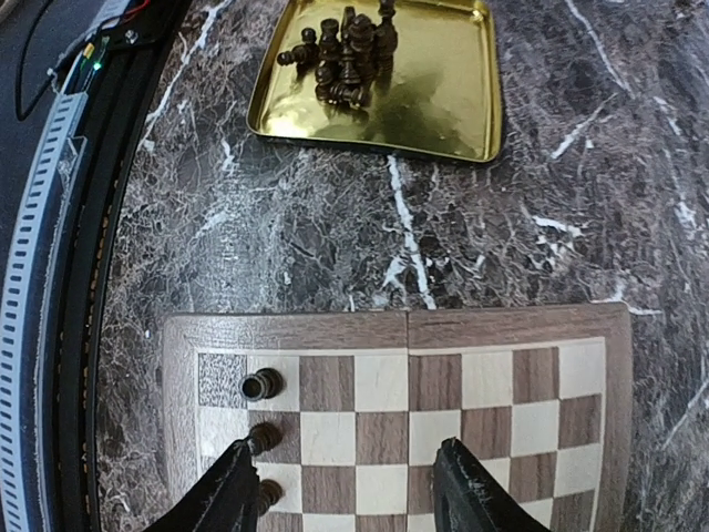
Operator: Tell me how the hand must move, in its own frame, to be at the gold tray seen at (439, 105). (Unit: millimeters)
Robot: It's 68 millimeters right, 84 millimeters up and 218 millimeters forward.
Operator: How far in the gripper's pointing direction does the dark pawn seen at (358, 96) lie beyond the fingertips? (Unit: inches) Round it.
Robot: 8 inches along the approach axis.
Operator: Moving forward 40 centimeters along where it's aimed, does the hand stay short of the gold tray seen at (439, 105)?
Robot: Nope.
